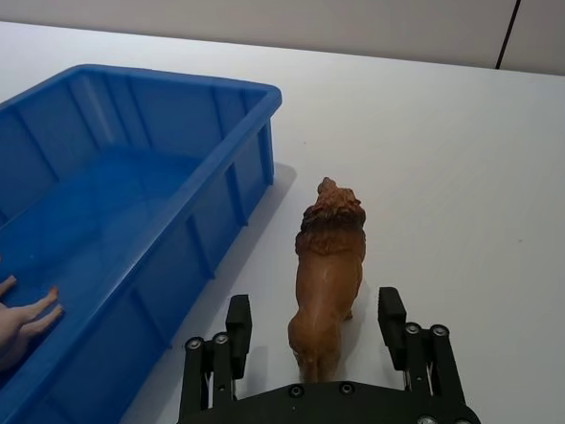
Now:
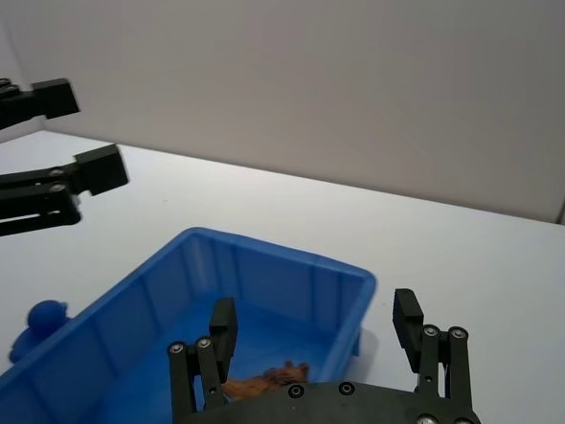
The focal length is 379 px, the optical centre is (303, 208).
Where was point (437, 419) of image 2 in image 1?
on the gripper
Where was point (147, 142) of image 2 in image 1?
[56, 19]
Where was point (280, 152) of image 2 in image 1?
[204, 16]
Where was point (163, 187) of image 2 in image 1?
[74, 61]
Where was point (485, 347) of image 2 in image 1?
[405, 172]
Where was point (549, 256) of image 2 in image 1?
[481, 94]
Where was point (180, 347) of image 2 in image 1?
on the gripper
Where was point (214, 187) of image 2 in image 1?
[132, 58]
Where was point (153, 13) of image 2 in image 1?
out of view
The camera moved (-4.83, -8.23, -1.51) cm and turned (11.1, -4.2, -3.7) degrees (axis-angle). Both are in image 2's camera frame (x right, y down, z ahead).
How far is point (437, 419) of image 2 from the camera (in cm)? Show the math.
In image 1: it moves with the camera, so can't triangulate
Estimated depth ≈ 9.5 cm
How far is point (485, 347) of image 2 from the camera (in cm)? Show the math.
In image 1: (405, 172)
Lens distortion: small
With the camera's turn undone = (405, 172) rotated by (-11.1, 4.2, 3.7) degrees = (436, 253)
Parallax in y = 253 - 347 = -94 px
Pixels from centre = 253 - 208 = 45 px
Depth = (focal length * move down - pixels from centre * move ahead) / parallax = (379 * (-8.23) - 45 * (-1.51)) / (-94) = (-3119.17 - (-67.95)) / (-94) = -3051.22 / (-94) = 32.5 cm
